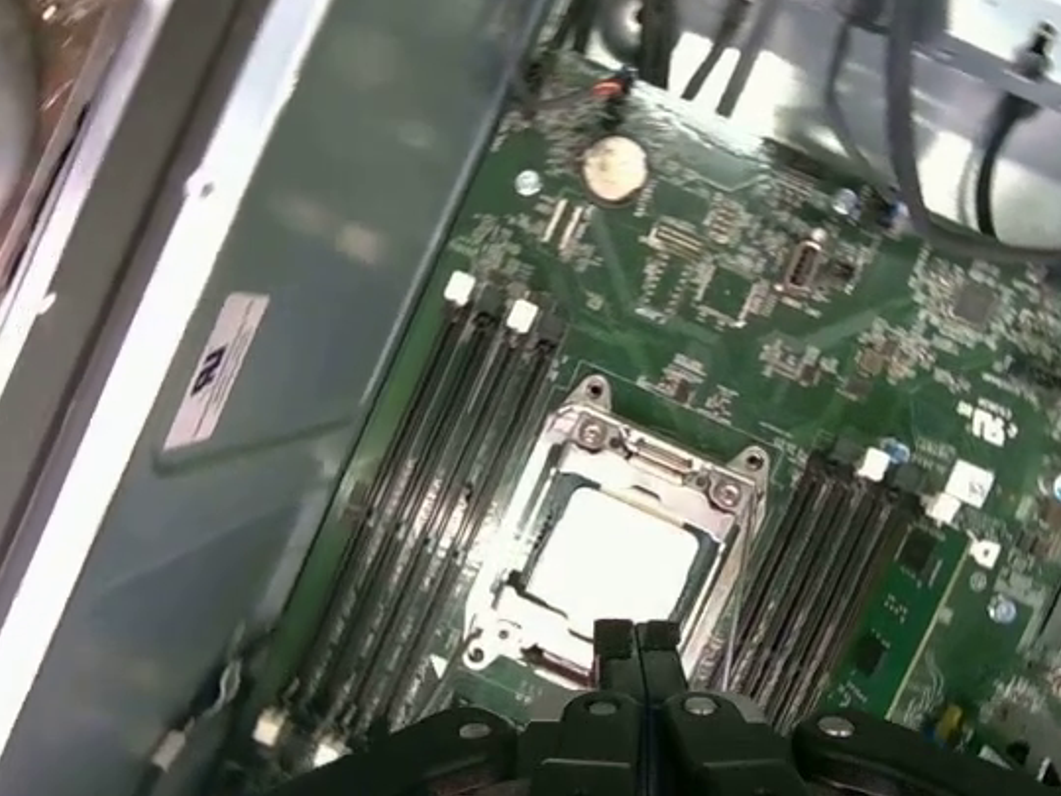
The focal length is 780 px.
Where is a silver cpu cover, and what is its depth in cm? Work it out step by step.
Pixel: (625, 523)
Endpoints: (563, 682), (663, 441)
Apparent span = √((663 - 563)² + (682 - 441)²) = 261 px
True span ≈ 8.2 cm
Depth = focal length · true span / apparent span = 780 · 8.2 / 261 = 24.5 cm
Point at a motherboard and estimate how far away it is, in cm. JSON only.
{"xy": [910, 482], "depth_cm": 23.2}
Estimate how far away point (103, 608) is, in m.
0.137
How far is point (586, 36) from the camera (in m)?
0.264
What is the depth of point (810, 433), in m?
0.249
